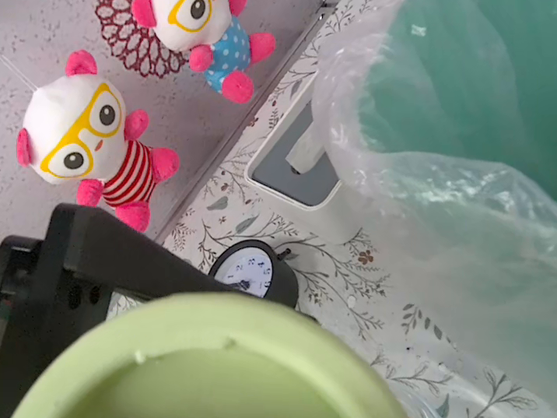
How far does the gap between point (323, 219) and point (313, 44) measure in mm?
324

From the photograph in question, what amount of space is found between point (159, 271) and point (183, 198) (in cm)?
56.3

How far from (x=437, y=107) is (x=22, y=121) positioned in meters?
0.525

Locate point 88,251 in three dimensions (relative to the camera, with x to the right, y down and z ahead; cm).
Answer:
(-5.6, 1.1, 14.7)

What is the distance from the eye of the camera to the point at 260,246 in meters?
0.525

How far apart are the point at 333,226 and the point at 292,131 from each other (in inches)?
4.57

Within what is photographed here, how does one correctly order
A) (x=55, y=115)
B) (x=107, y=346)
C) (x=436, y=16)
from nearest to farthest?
(x=107, y=346), (x=436, y=16), (x=55, y=115)

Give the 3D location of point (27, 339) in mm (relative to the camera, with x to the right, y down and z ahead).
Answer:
(-72, 35, 142)

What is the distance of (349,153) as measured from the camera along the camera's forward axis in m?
0.196

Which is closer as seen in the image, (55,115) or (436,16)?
(436,16)

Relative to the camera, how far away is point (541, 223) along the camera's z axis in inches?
5.92

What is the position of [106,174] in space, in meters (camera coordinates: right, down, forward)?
(-0.200, -0.038, 0.580)

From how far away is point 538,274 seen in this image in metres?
0.154

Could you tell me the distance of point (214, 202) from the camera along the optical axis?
2.168 feet

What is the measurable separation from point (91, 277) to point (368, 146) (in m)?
0.110

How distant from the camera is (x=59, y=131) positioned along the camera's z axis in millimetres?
526

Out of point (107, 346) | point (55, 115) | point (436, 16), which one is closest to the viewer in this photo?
point (107, 346)

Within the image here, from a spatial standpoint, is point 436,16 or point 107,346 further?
point 436,16

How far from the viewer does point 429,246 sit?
180 mm

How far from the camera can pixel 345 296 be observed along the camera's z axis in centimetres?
49.4

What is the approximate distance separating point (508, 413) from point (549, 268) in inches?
10.69

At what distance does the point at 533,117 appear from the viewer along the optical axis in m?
0.304
